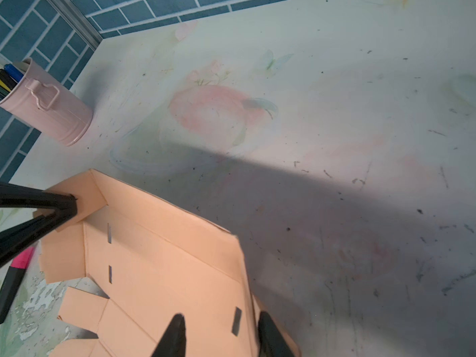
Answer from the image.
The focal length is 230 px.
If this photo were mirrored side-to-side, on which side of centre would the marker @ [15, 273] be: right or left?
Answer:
Right.
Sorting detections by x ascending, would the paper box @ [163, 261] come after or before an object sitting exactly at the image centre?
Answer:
Before.
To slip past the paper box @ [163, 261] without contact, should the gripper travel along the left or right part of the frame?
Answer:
Right.
